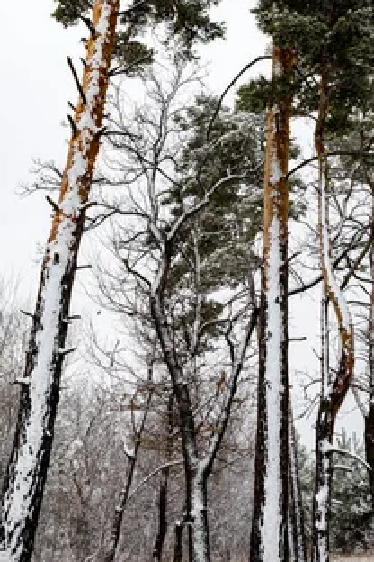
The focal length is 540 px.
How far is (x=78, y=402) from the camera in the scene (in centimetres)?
2904

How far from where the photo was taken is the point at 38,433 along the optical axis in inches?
227

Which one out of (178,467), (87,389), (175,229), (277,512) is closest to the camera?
(277,512)

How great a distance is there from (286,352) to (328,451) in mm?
1442

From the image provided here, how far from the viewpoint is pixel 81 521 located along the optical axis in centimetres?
2095

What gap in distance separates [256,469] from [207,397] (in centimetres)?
910

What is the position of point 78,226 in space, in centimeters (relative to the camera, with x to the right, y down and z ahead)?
(-124, -65, 631)

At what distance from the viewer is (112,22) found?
264 inches

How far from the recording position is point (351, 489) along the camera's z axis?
22.5 metres

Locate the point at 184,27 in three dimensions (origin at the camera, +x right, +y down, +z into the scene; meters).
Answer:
(-0.06, -4.39, 8.91)

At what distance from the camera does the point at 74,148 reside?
6.40 meters

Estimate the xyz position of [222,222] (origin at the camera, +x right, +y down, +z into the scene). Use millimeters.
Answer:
(907, -1536, 13874)

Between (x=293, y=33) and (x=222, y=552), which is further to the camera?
(x=222, y=552)

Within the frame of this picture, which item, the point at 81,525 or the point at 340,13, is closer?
the point at 340,13

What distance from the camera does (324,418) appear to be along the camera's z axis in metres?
6.65

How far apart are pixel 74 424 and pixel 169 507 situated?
5.98m

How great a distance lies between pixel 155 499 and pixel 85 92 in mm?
25250

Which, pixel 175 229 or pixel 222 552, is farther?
pixel 222 552

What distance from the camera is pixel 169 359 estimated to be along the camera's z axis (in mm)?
11490

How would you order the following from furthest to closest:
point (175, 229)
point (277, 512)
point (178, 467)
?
point (178, 467) > point (175, 229) > point (277, 512)

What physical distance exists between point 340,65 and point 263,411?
4.70 m

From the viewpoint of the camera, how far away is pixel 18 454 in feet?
18.7

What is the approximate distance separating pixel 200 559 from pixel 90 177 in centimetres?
753
